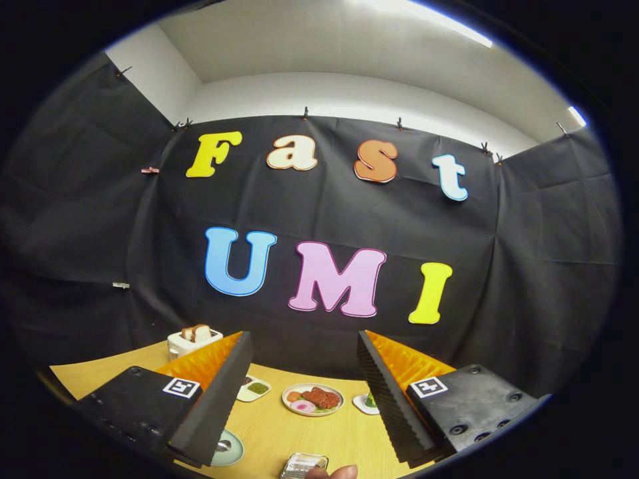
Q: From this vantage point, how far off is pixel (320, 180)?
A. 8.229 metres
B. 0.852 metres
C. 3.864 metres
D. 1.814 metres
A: B
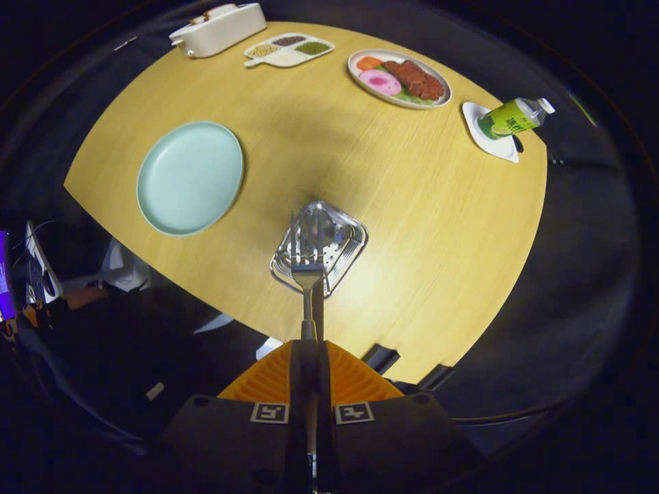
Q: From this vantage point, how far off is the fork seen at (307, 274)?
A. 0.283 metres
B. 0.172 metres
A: B
